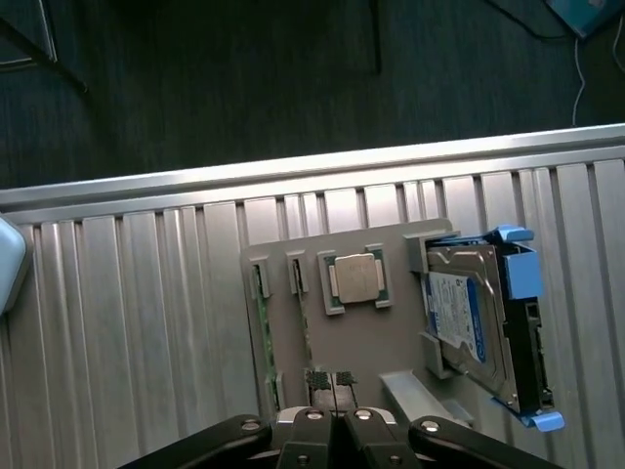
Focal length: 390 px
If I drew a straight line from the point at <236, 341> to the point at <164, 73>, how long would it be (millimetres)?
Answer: 1140 mm
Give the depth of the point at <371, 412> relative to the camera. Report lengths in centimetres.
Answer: 11.2 cm
